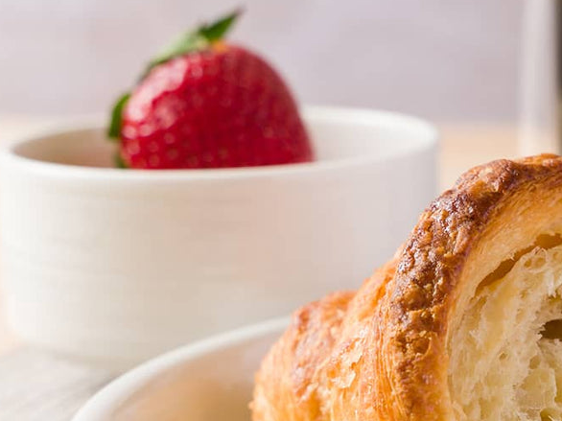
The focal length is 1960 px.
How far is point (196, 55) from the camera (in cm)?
48.3
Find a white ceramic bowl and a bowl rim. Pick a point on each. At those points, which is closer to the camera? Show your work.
White ceramic bowl: at (197, 235), depth ≈ 44.0 cm
Bowl rim: at (362, 116), depth ≈ 52.3 cm
Comparison: 44.0 < 52.3
Answer: white ceramic bowl
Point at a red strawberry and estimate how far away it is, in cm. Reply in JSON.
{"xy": [207, 108], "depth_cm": 47.3}
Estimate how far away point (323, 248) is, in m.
0.45
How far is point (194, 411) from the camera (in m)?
0.39
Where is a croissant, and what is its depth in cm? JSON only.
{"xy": [497, 349], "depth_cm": 34.4}
